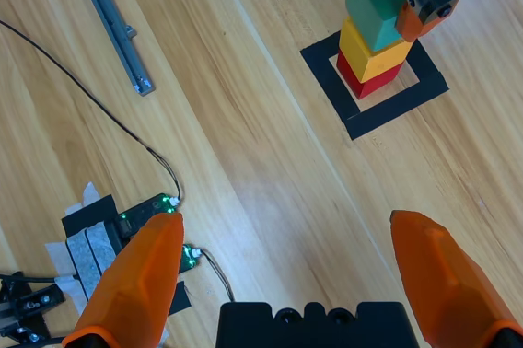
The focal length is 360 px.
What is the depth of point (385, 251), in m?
0.325
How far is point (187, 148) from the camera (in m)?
0.348
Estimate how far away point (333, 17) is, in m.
0.349
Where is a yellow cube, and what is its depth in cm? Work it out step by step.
Position in the image: (368, 64)
Edge pixels: (339, 43), (394, 66)
Apparent span = sqrt((394 - 339)**2 + (66 - 43)**2) = 60 px
Actual span ~ 4.9 cm
Distance from the camera = focal length * actual span / apparent span = 360 * 4.9 / 60 = 29.4 cm
